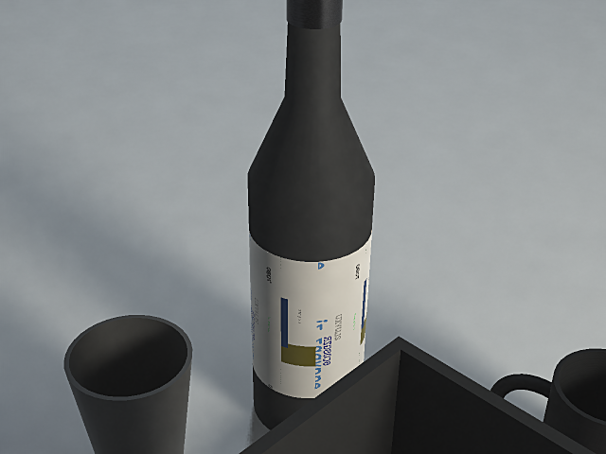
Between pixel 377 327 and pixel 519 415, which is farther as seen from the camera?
pixel 377 327

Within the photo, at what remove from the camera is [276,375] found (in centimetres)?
59.6

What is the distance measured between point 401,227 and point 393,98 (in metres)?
0.26

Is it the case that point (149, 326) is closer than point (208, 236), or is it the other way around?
point (149, 326)

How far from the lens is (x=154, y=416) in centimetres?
53.9

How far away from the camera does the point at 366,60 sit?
45.07 inches

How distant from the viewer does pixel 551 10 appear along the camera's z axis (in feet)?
4.24

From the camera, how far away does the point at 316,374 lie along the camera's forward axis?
0.59 m

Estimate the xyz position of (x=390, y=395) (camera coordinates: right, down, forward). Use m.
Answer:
(0.036, 0.070, 0.380)

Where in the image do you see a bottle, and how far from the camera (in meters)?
(309, 226), 0.523 meters

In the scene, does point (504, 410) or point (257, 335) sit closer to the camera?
point (504, 410)

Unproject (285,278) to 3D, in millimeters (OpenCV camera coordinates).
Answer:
(-10, 31, 548)

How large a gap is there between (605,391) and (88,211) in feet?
1.60

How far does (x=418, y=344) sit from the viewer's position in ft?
2.31

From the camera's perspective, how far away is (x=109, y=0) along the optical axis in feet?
4.29

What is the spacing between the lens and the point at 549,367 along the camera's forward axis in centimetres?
68.4

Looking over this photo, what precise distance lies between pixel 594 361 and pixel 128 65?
730 mm

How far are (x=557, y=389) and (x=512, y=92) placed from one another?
592mm
